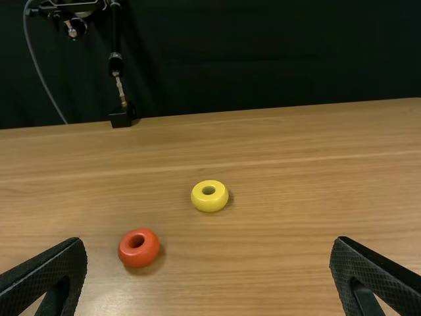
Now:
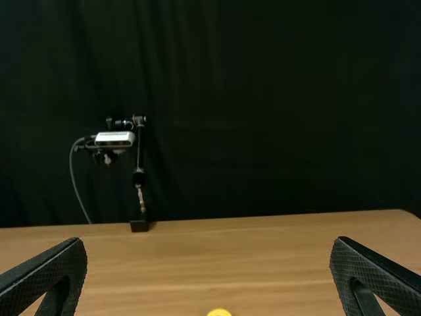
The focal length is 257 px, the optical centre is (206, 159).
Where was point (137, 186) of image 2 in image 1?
[114, 74]
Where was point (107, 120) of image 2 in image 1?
out of view
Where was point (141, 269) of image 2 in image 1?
[121, 156]
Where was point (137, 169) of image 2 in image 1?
[114, 54]
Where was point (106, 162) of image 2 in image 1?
[71, 34]
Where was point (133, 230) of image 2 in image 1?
[114, 126]
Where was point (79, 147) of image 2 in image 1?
[32, 11]
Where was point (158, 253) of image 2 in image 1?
[141, 142]
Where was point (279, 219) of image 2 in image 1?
[279, 110]
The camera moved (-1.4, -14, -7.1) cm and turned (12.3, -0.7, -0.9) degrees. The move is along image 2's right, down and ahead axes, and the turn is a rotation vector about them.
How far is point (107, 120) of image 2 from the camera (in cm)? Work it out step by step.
Match in image 1: out of view, so can't triangulate
Depth ≈ 71.6 cm
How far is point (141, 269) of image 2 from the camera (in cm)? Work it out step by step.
Match in image 1: (121, 156)
Lens distortion: small
Corrected for the turn = (121, 156) rotated by (-12.3, 0.7, 0.9) degrees = (122, 210)
Parallax in y = 210 − 269 = -59 px
Pixels from centre = 210 − 159 = 51 px
Depth = (focal length × move down − pixels from centre × move ahead) ÷ parallax = (257 × (-14) − 51 × (-7.1)) ÷ (-59) = (-3598 − (-362.1)) ÷ (-59) = -3235.9 ÷ (-59) = 54.8 cm
